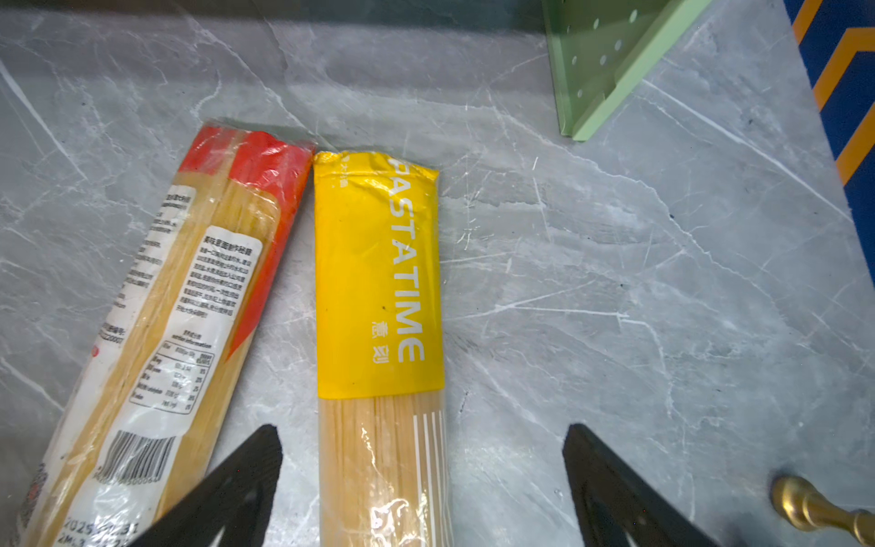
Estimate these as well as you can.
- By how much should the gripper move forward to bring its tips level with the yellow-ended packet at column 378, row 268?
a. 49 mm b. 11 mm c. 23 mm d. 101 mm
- d. 101 mm
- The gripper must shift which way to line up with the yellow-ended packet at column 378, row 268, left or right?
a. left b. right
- a. left
